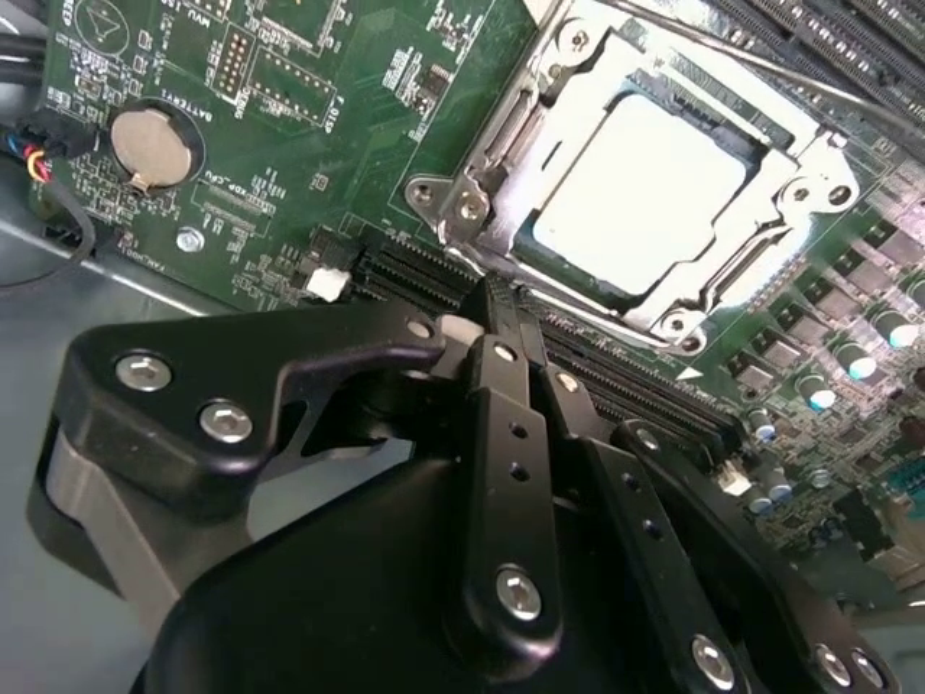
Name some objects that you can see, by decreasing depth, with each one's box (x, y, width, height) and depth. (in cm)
1. silver cylindrical capacitor: [741, 486, 32, 29], 20.8 cm
2. silver cylindrical capacitor: [759, 467, 34, 35], 20.4 cm
3. silver cylindrical capacitor: [747, 408, 29, 34], 18.7 cm
4. silver cylindrical capacitor: [796, 374, 41, 38], 17.8 cm
5. silver cylindrical capacitor: [834, 343, 43, 37], 17.0 cm
6. silver screw: [176, 227, 29, 26], 16.4 cm
7. silver cylindrical capacitor: [873, 309, 46, 39], 16.2 cm
8. silver screw: [412, 185, 20, 20], 15.5 cm
9. green motherboard: [45, 0, 880, 551], 14.4 cm
10. silver screw: [851, 649, 35, 39], 8.1 cm
11. silver screw: [815, 643, 36, 45], 7.7 cm
12. silver screw: [116, 354, 56, 38], 6.9 cm
13. silver screw: [199, 402, 54, 42], 6.9 cm
14. silver screw: [691, 635, 45, 56], 6.5 cm
15. silver screw: [496, 570, 46, 52], 6.3 cm

